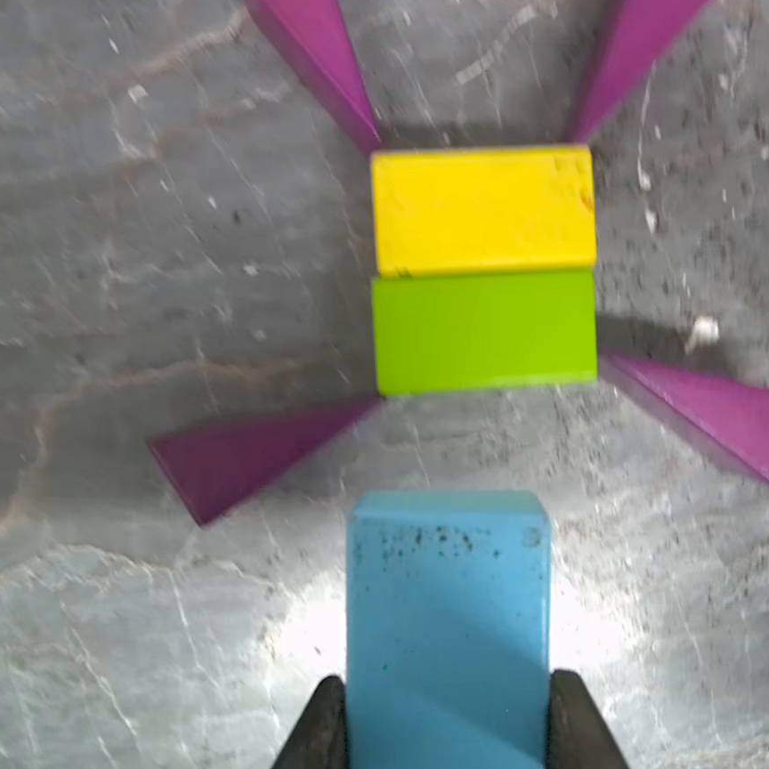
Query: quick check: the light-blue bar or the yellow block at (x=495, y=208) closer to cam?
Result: The light-blue bar.
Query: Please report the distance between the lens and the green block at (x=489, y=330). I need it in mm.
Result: 159 mm.
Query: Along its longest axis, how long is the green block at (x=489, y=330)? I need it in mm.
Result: 59 mm.
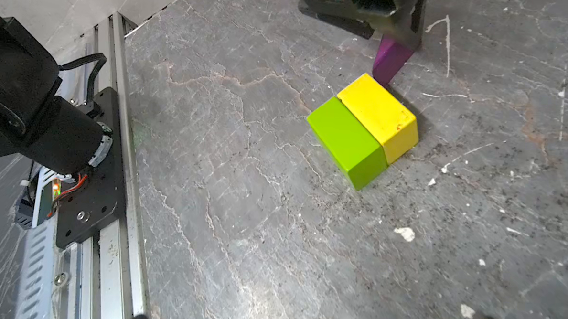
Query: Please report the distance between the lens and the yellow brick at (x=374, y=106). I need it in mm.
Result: 234 mm.
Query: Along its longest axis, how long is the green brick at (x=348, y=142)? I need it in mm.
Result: 65 mm.
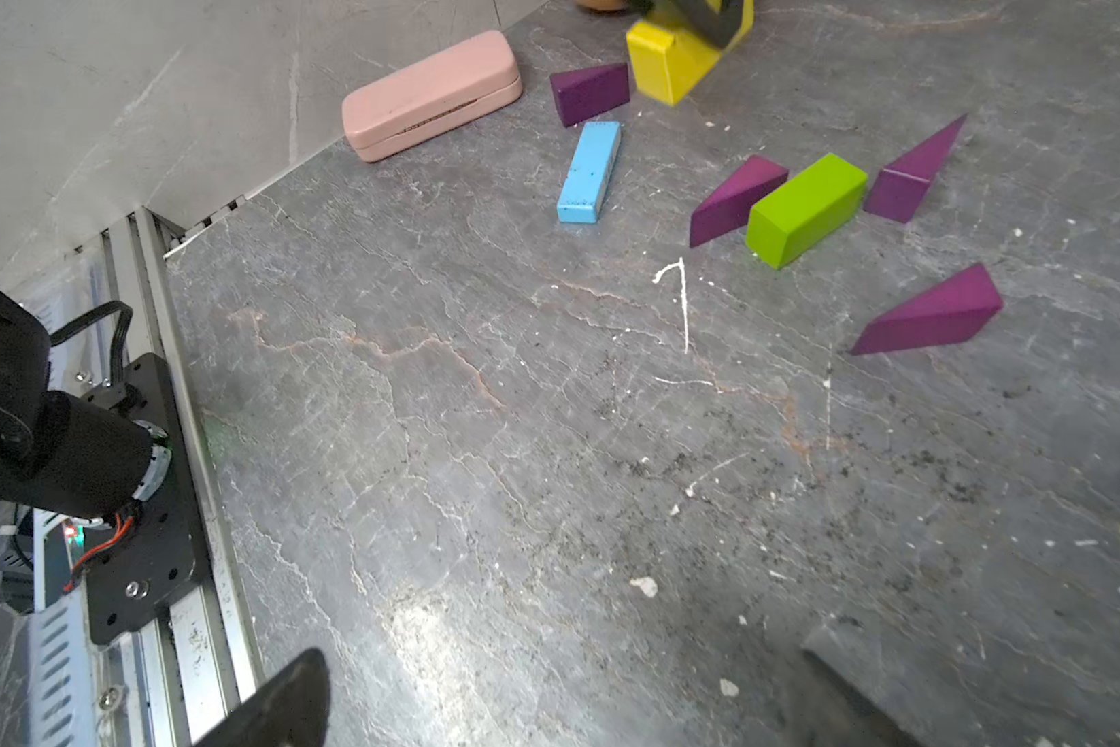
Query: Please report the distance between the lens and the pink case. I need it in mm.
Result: 396 mm.
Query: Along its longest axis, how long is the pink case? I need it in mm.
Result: 160 mm.
